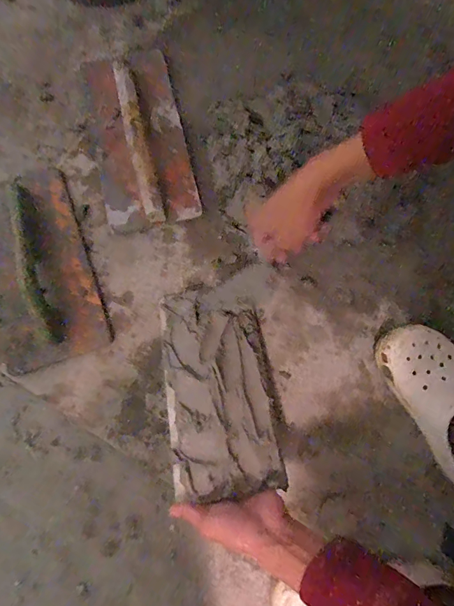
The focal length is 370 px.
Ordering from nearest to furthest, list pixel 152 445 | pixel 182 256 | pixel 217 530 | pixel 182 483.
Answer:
pixel 217 530, pixel 182 483, pixel 152 445, pixel 182 256

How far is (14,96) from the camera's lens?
642 millimetres

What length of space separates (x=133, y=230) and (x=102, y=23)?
0.398 metres

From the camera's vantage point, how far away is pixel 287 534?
0.378 metres

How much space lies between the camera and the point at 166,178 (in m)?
0.571

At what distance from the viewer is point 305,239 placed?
55.9 centimetres

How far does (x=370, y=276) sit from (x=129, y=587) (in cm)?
54.3

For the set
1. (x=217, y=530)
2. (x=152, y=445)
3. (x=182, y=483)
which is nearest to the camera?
(x=217, y=530)

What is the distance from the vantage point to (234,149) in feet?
1.778

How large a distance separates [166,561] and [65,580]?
0.433 feet

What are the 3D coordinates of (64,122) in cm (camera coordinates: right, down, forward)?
(-27.4, -30.6, 63.2)

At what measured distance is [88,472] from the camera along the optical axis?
516mm

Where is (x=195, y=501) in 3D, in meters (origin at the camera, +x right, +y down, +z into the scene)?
(-0.036, 0.228, 0.429)

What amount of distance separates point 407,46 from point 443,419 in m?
0.457

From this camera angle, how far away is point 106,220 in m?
0.583

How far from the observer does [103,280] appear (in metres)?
0.566

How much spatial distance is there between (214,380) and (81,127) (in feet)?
1.550

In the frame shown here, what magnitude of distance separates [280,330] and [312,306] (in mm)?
60

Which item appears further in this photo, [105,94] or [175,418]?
[105,94]

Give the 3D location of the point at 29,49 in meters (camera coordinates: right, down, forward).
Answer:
(-0.347, -0.444, 0.655)

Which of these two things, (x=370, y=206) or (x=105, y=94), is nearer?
(x=370, y=206)

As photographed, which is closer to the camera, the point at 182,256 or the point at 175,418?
the point at 175,418

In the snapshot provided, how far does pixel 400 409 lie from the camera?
527mm
